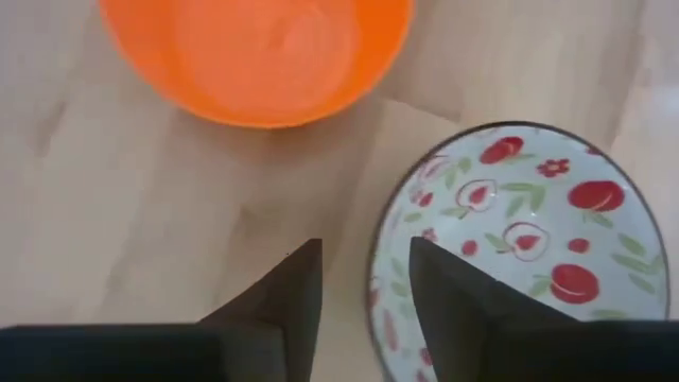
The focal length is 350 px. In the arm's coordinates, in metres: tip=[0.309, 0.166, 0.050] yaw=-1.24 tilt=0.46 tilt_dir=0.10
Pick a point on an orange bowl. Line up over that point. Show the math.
Orange bowl: pixel (262, 64)
Going straight down, the gripper lands at: (344, 242)
Gap right in the image ≈ -0.042 m
Gap up in the image ≈ 0.085 m
Image right, in the arm's axes = (cos(yaw), sin(yaw)) = (cos(-1.24), sin(-1.24)) = (0.325, -0.946)
Image up, in the arm's axes = (-sin(yaw), cos(yaw)) = (0.946, 0.325)
Move = gap right · image right + gap up · image up = -0.042 · (0.325, -0.946) + 0.085 · (0.946, 0.325) = (0.067, 0.067) m
New position = tip + move = (0.309, 0.166) + (0.067, 0.067) = (0.376, 0.233) m
Distance to move = √(0.067² + 0.067²) = 0.095 m
Lined up already (within 0.02 m)? 0.095 ≥ 0.02, so no
